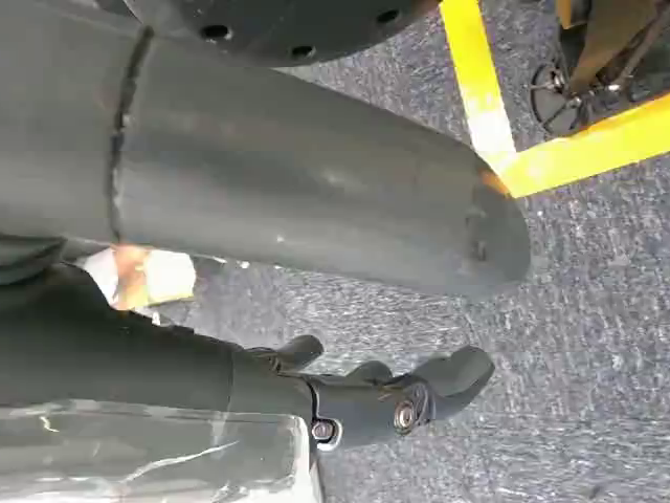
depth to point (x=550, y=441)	16.0 inches.
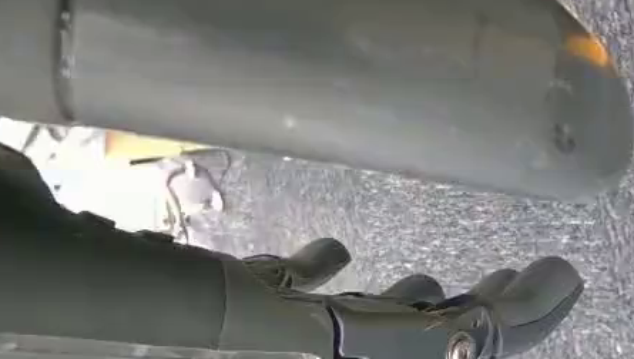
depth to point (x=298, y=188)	32.1 inches.
